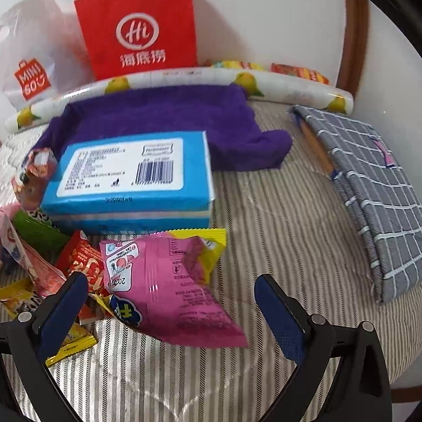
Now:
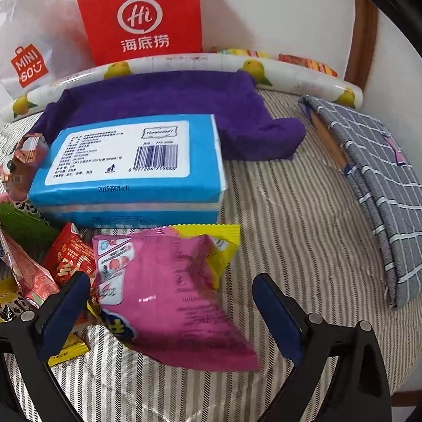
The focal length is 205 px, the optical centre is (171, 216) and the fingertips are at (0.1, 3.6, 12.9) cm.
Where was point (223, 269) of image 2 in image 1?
[213, 267]
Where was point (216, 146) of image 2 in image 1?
[206, 162]
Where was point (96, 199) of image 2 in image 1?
[103, 209]
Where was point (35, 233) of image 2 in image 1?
[47, 240]
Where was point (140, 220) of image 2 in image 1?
[142, 226]
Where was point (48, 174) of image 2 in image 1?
[59, 187]
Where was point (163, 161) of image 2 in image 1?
[160, 175]
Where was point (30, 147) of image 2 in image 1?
[41, 162]
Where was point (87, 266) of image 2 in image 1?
[96, 267]
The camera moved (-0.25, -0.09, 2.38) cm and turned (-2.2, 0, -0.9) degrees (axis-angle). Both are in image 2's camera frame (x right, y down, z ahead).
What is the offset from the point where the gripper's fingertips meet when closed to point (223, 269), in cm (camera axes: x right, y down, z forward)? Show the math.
Same point in image 1: (213, 267)
Lens distortion: too large to triangulate
Estimated depth ≈ 12.8 cm
Right of the camera ≈ 3.5 cm
Down from the camera ≈ 3.5 cm
From the fingertips = (right, down, depth) - fingertips = (3.5, 3.5, 12.8) - (0.1, 3.6, 12.9) = (3.4, -0.1, -0.1) cm
Would closing now pinch that exact spot? maybe
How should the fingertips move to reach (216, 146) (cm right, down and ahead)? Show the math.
Same point in image 1: (206, 162)
Lens distortion: small
Without the rotation = (206, 162) rotated by (2.2, 0, 0.9) degrees = (207, 154)
Shift in x = 207 - 216 = -9 px, too small to triangulate
Estimated depth ≈ 14.0 cm
Right of the camera ≈ 3.3 cm
Down from the camera ≈ -5.0 cm
From the fingertips = (right, down, depth) - fingertips = (3.3, -5.0, 14.0) - (0.1, 3.6, 12.9) = (3.2, -8.6, 1.1) cm
Would closing now pinch that exact spot? no
